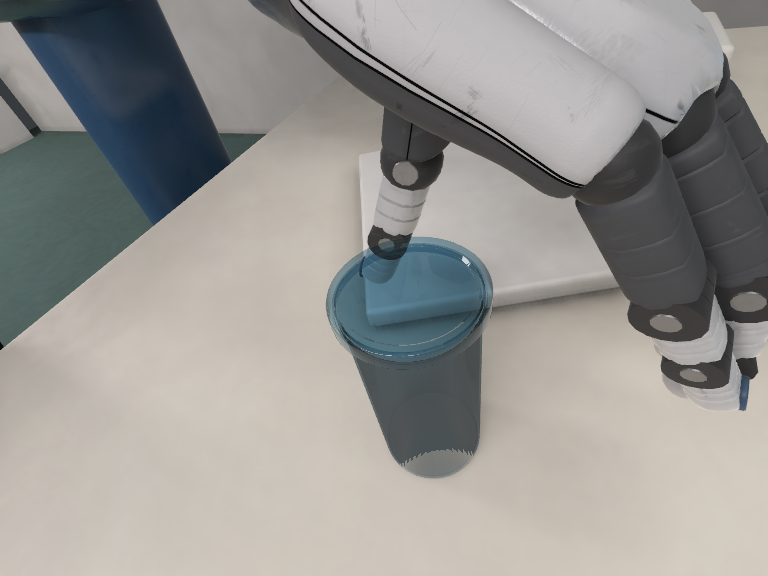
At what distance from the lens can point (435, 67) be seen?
8.8 cm

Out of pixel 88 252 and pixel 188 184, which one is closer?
pixel 188 184

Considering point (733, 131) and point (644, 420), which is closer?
point (733, 131)

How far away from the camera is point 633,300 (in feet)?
0.375

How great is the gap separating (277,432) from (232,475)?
0.129 feet

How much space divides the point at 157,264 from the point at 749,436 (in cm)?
55.7

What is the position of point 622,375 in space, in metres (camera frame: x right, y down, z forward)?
(0.168, 0.061, 0.278)

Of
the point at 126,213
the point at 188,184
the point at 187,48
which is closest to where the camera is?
the point at 188,184

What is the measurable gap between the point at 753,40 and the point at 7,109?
17.743 feet

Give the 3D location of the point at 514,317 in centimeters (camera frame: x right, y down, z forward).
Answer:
(10.9, 2.5, 33.0)

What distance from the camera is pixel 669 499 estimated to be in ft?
0.727

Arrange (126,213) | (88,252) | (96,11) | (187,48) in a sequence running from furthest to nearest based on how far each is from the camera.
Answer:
(187,48), (126,213), (88,252), (96,11)

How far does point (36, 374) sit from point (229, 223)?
0.825 feet

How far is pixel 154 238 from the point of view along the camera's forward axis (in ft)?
1.699

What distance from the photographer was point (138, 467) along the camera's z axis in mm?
289

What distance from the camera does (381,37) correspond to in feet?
0.293

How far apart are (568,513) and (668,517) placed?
0.051 meters

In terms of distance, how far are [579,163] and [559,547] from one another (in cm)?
21.8

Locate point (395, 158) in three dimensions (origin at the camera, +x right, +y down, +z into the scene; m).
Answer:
(0.005, -0.062, 0.188)

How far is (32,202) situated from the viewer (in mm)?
2834

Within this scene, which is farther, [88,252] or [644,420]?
[88,252]

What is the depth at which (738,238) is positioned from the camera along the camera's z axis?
11.2cm

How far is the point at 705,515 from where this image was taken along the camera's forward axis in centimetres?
21.4
